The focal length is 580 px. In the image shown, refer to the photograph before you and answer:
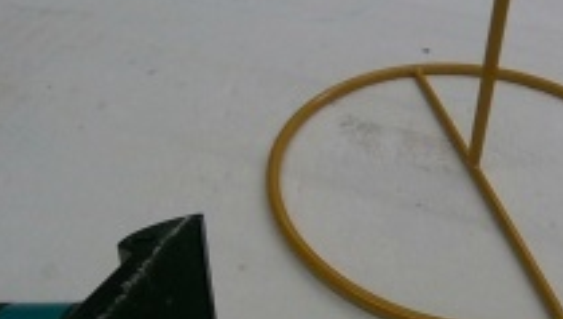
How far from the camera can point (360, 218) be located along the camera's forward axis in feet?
0.68

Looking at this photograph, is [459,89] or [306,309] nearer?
[306,309]

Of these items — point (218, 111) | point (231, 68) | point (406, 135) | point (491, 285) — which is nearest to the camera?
point (491, 285)

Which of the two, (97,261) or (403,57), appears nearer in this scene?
(97,261)

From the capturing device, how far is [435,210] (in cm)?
20.7

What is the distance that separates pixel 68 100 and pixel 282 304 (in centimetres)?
15.2

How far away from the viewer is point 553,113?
25.1cm

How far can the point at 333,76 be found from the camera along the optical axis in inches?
11.24

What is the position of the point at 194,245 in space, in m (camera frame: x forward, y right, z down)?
(0.098, -0.014, 0.014)

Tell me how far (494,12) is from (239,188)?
11.0cm

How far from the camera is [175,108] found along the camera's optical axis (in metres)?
0.27

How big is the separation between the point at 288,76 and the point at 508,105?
0.10 metres

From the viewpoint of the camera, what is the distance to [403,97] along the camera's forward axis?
26.7cm

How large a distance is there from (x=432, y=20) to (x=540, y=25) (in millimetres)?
61

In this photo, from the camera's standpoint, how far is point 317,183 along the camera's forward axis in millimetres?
224

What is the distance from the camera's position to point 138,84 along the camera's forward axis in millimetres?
287

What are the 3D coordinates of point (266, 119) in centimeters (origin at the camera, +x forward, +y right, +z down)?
(26.0, -0.5, -1.7)
